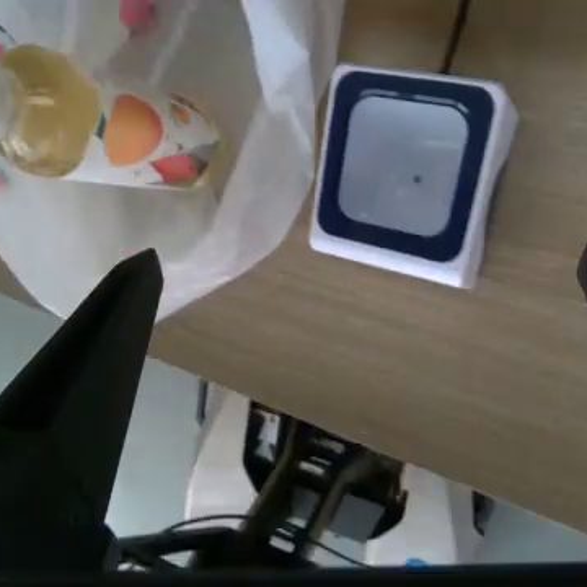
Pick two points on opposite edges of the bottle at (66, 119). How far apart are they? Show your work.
Real size: about 5.7 cm
Edges: (47, 175), (83, 74)
Apparent size = sqrt((83 - 47)^2 + (175 - 74)^2) = 107 px
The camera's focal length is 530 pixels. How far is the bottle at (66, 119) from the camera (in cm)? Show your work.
Distance from the camera = focal length * real size / apparent size = 530 * 5.7 / 107 = 28.2 cm
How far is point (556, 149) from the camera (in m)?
0.292
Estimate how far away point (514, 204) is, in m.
0.301
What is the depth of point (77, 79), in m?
0.277
